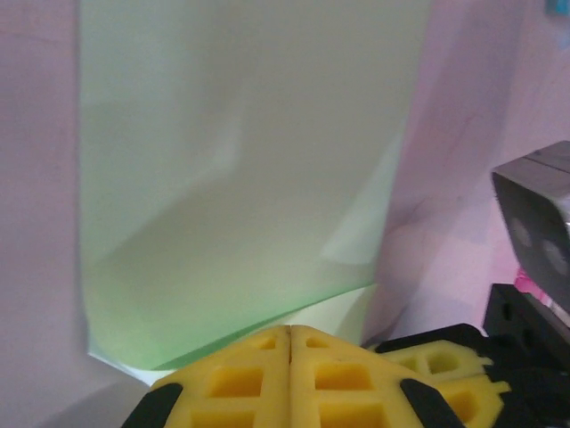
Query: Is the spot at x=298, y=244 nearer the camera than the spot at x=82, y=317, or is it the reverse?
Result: The spot at x=82, y=317, it seems.
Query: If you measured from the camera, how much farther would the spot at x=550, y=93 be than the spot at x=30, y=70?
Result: I'd say 8.6 inches.
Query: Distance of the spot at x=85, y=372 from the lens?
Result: Somewhere near 2.8 inches.
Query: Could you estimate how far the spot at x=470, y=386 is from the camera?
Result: Approximately 4.1 inches.
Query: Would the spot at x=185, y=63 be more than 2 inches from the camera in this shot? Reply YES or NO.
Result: YES
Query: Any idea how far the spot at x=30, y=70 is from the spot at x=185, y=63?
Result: Looks like 1.1 inches.
